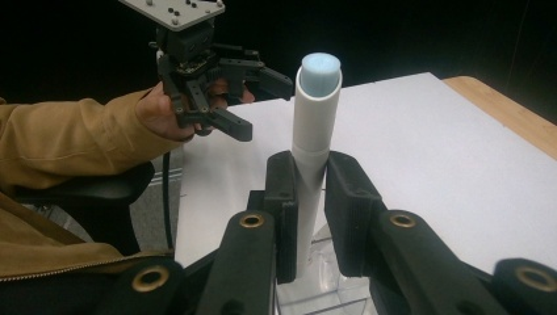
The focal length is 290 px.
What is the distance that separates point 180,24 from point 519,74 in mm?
1688

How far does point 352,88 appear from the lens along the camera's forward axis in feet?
1.865

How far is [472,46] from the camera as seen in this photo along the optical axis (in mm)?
1252

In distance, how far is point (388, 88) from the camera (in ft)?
1.846

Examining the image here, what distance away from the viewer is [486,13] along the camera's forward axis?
1178 mm

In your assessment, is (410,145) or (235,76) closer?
(235,76)

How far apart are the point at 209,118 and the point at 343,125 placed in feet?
0.898

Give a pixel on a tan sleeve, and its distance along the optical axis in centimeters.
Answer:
(59, 151), 36.7 centimeters

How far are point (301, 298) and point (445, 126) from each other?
36.0 cm

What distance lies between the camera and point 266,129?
1.588ft

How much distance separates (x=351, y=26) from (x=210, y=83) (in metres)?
0.866

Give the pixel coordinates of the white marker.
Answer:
(314, 131)

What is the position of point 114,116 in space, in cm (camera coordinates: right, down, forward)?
(-19.8, -5.0, 34.4)

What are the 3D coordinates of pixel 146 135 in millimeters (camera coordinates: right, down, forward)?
(-160, -26, 346)

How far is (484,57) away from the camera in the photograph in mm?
1294

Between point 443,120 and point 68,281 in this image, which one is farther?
point 443,120

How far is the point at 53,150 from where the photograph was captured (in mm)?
367

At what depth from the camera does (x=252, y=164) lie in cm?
42.0
